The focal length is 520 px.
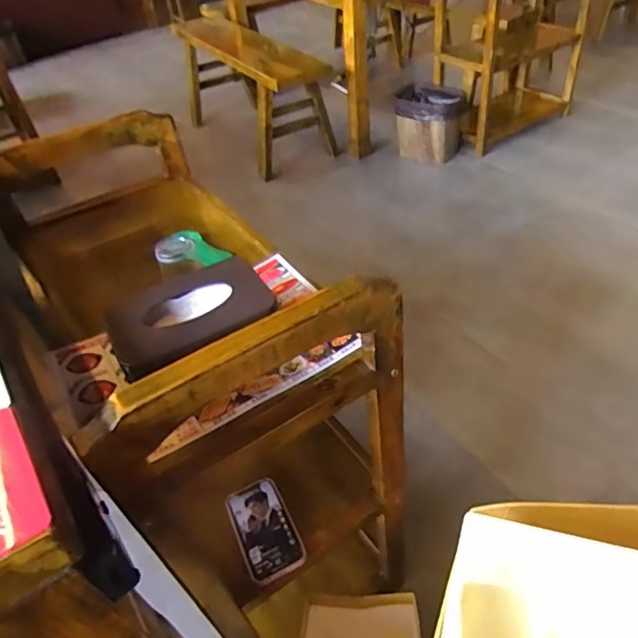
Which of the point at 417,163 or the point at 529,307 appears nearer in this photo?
the point at 529,307

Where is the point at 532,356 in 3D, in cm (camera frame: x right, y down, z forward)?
(53.4, 9.4, 126.9)

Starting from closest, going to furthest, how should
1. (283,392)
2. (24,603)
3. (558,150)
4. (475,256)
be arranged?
(24,603), (283,392), (475,256), (558,150)

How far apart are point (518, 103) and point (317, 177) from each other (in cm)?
95.5

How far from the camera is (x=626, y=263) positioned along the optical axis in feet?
4.967

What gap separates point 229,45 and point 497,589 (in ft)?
8.019

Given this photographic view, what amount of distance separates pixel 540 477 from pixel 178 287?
2.823ft

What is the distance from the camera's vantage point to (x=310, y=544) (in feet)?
2.204

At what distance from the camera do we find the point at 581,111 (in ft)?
6.875

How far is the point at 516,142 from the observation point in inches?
81.21

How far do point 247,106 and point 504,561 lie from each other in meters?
2.372

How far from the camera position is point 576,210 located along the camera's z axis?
5.647 ft

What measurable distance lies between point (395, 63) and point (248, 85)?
749 mm

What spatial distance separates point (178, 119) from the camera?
7.436 feet

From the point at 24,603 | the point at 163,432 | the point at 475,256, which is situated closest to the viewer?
the point at 24,603

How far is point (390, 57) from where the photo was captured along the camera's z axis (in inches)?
102.62

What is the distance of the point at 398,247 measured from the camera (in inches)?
63.25

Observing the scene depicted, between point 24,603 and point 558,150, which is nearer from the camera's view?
point 24,603

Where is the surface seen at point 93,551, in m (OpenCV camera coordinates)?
(-0.155, 0.162, 0.369)

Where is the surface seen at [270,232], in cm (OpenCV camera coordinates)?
(-13.7, -24.8, 154.6)

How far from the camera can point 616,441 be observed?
1.060m

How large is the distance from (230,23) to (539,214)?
5.075 ft

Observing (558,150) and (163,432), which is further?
(558,150)
